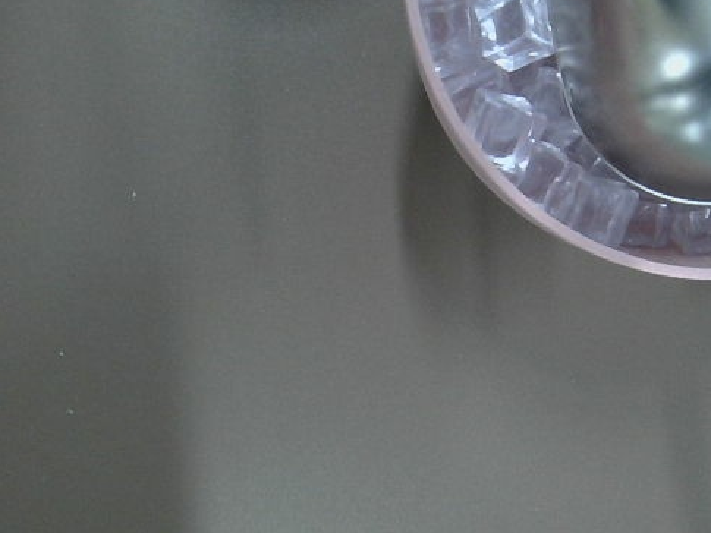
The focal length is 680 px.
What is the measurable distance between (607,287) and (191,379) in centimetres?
19.1

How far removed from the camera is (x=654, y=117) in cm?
21.8

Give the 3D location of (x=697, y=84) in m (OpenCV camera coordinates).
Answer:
(0.106, -0.057, 0.211)

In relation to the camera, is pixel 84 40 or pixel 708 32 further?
pixel 84 40

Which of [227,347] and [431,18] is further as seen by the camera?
[227,347]

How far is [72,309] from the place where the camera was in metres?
0.292

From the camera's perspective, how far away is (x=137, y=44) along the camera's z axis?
297 millimetres

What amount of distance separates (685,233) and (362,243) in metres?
0.131

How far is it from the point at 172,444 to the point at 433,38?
197mm

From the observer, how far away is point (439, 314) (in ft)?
0.992

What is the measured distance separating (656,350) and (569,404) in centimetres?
4.8

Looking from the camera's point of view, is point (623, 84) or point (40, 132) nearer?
point (623, 84)

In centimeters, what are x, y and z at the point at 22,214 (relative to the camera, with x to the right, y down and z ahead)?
(-14.1, -2.2, 29.2)

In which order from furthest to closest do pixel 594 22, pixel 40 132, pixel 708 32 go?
pixel 40 132 → pixel 594 22 → pixel 708 32

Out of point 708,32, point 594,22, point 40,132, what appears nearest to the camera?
point 708,32

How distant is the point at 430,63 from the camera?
216 mm

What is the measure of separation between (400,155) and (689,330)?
6.15 inches

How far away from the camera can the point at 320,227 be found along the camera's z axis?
0.984 feet

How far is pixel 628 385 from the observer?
307 millimetres

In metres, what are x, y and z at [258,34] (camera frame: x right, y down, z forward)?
(-0.042, -0.101, 0.301)

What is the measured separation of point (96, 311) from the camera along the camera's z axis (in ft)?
0.961

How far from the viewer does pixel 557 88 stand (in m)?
0.245

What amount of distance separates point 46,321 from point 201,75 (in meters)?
0.125
